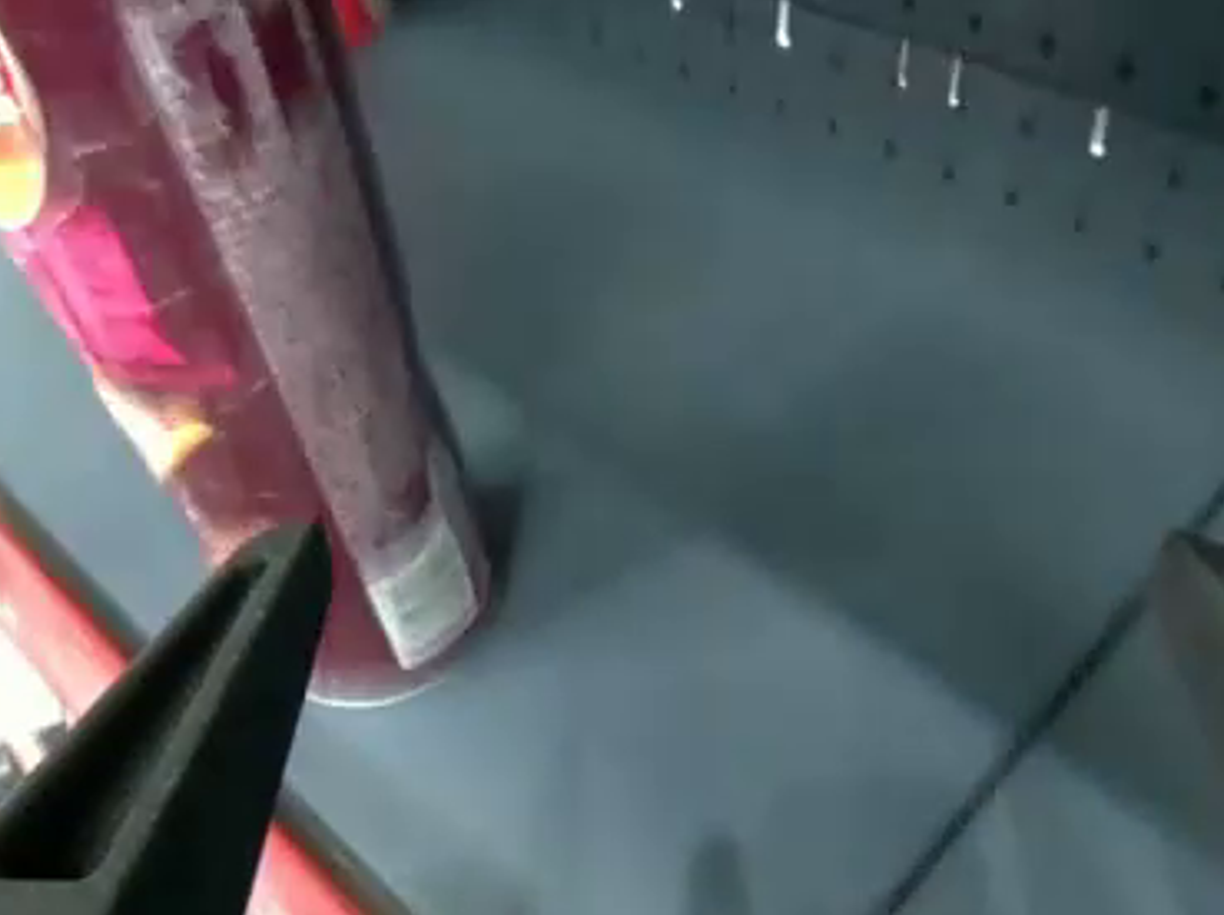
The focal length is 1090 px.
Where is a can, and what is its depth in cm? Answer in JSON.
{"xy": [140, 114], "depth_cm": 15.7}
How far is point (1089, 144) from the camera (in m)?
0.328
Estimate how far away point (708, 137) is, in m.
0.427
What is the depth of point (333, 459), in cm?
21.7
